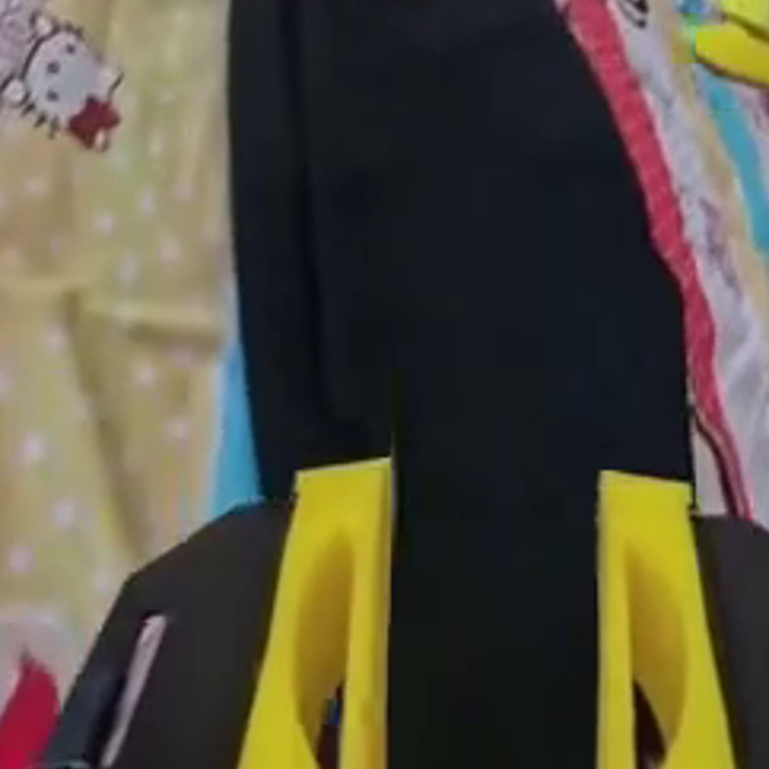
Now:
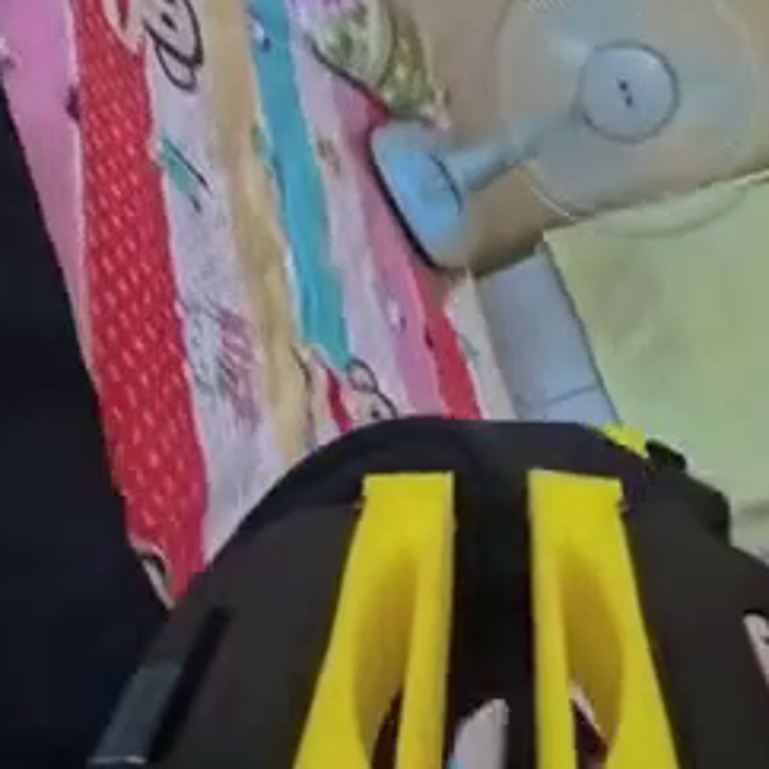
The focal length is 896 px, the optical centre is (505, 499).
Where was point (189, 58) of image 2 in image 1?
[637, 3]
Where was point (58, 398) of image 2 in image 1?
[625, 198]
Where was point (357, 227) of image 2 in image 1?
out of view
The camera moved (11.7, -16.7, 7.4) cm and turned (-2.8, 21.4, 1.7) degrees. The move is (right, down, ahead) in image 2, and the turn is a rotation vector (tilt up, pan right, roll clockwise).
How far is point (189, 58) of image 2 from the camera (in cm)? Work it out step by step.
In image 1: (637, 3)
Lens distortion: too large to triangulate
Depth ≈ 84.5 cm
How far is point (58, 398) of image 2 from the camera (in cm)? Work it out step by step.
In image 1: (625, 198)
Lens distortion: too large to triangulate
Depth ≈ 47.5 cm
